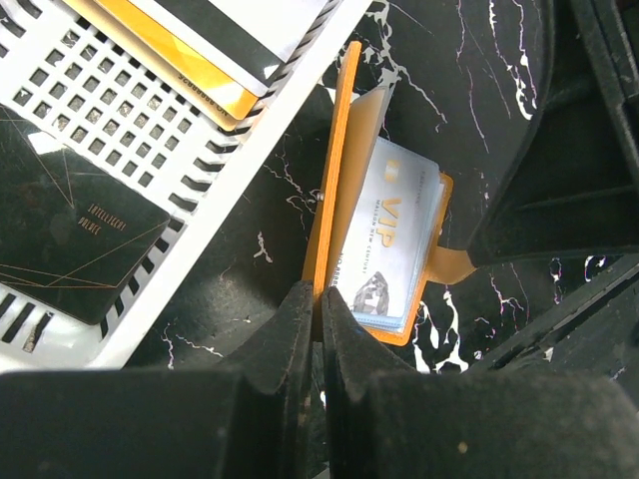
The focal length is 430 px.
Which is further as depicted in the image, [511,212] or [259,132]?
[511,212]

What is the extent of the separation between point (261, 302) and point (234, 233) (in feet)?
0.123

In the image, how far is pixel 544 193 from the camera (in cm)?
17.3

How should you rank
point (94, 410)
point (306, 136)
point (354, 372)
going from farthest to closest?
point (306, 136), point (354, 372), point (94, 410)

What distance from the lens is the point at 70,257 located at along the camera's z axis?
166 mm

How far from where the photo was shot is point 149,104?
0.604 feet

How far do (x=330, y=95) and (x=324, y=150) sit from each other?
0.028 m

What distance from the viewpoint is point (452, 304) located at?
27.4cm

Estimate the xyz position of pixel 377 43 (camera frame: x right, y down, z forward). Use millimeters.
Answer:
(31, -105, 231)

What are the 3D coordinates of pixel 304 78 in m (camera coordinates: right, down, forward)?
(-0.006, -0.064, 0.170)

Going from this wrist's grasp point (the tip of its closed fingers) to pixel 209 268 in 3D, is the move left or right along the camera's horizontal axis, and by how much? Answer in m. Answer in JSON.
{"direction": "left", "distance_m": 0.050}

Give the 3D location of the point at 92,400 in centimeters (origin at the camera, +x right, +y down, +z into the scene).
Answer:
(-1.7, 1.2, 3.2)

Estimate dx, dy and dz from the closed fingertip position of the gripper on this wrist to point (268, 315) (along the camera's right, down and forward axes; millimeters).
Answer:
(-25, 19, 68)

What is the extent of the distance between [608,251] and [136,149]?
0.191 meters

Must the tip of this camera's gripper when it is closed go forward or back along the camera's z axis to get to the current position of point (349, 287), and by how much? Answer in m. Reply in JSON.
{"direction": "forward", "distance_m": 0.070}

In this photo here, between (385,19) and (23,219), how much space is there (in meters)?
0.197

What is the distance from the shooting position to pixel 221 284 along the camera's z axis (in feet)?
0.673

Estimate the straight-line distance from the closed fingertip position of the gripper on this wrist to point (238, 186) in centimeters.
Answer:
5.1

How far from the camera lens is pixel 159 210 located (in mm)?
179

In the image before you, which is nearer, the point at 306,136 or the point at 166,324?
the point at 166,324

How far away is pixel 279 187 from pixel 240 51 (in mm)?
64

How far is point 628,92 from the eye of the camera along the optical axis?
13.4cm

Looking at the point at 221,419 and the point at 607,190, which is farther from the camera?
the point at 607,190

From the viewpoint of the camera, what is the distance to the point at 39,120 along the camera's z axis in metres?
0.164

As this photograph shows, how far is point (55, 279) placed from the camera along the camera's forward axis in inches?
6.49

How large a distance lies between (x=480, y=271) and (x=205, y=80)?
8.06 inches

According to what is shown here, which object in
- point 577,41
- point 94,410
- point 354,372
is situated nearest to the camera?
point 94,410
